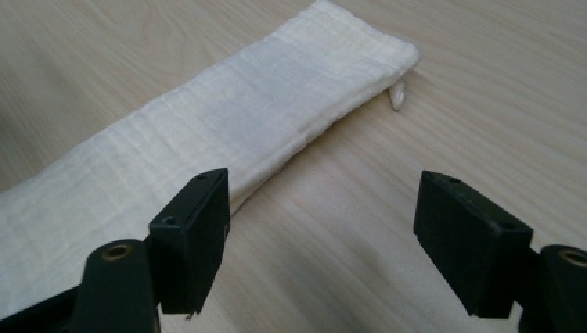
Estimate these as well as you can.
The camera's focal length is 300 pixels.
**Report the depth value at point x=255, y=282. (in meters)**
0.125 m

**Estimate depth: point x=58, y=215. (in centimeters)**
13.8 cm

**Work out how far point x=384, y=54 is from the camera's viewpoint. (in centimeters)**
17.8 cm

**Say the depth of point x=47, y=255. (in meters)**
0.130 m

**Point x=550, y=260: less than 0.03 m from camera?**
no

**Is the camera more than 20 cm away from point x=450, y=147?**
no

